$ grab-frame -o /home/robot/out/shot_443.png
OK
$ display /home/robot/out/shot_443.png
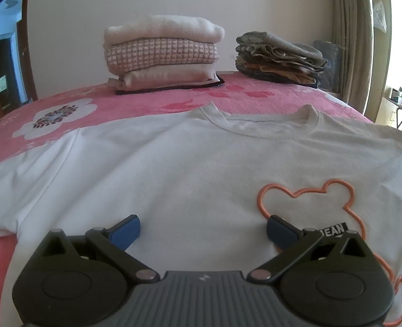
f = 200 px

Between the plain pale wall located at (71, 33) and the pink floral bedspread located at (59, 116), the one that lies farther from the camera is the plain pale wall.
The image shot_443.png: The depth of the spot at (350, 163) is 19.5 cm.
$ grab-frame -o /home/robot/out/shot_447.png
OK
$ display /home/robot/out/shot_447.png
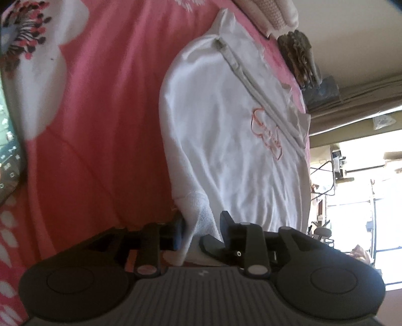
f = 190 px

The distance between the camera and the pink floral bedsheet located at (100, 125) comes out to 14.7 cm.
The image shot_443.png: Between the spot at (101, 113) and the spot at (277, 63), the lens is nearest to the spot at (101, 113).
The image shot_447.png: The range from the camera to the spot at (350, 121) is 135.1 cm.
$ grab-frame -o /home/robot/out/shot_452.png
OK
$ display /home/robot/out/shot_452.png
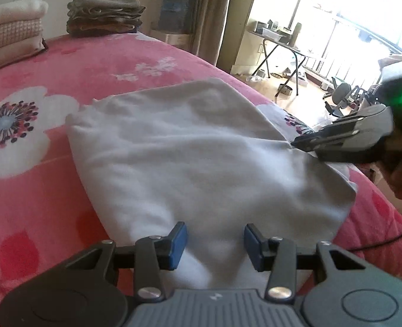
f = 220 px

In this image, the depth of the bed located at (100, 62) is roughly 43.1 cm.
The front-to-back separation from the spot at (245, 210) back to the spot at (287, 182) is 2.9 cm.
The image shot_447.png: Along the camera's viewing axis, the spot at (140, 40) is 18.0 cm out.
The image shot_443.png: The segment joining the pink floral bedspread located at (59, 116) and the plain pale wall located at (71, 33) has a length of 128.3 cm.
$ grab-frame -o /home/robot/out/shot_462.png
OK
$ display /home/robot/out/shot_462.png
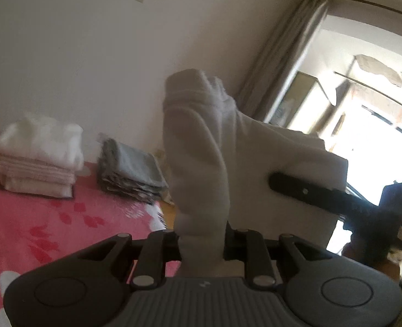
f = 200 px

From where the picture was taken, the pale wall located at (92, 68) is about 117.1 cm away.
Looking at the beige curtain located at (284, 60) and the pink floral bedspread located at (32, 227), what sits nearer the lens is the pink floral bedspread.
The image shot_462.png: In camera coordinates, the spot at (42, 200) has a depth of 51.1 cm.
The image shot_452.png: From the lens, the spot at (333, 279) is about 5.7 cm away.
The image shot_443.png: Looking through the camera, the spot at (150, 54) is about 40.7 cm away.
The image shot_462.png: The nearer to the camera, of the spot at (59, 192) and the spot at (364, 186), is the spot at (59, 192).
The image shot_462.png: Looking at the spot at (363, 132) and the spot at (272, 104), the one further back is the spot at (363, 132).
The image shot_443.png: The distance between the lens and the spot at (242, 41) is 59.6 cm.
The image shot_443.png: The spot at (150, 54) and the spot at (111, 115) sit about 19.4 cm from each other.
